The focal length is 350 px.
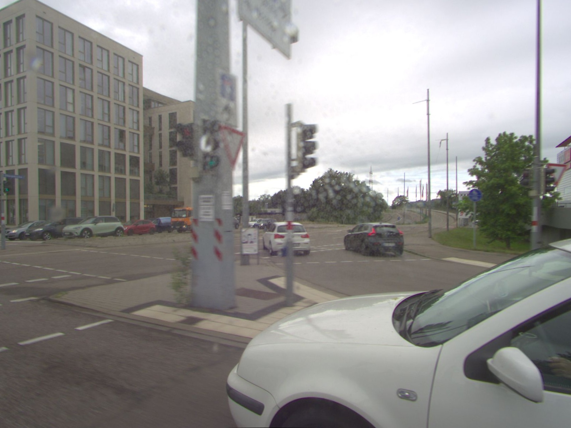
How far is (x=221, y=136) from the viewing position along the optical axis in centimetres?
561

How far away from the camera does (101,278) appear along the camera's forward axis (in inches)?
356

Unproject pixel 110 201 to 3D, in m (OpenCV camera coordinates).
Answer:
(-25.67, -1.75, 49.88)

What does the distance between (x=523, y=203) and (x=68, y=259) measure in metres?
26.8

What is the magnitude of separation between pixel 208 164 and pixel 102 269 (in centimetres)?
705

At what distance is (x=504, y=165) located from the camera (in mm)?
25041

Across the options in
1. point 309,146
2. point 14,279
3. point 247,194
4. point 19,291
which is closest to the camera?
point 309,146

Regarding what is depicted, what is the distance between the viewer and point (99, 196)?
48202mm

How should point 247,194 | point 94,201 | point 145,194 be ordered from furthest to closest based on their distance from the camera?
point 145,194 → point 94,201 → point 247,194

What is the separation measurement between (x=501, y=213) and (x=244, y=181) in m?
21.9

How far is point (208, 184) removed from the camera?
591cm

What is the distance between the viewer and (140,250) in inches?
644

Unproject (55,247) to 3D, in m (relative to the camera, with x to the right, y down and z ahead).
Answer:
(-11.30, 1.58, 16.59)

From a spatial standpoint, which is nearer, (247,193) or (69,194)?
(247,193)

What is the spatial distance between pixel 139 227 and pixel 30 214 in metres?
19.3

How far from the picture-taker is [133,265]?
1164cm

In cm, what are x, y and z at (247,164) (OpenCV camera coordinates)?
(-136, -165, 1220)

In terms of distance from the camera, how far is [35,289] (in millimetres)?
7563

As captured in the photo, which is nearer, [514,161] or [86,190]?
[514,161]

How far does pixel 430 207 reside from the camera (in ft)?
94.5

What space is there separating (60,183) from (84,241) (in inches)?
1207

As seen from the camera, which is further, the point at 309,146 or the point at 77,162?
the point at 77,162

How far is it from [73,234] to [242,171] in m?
16.9
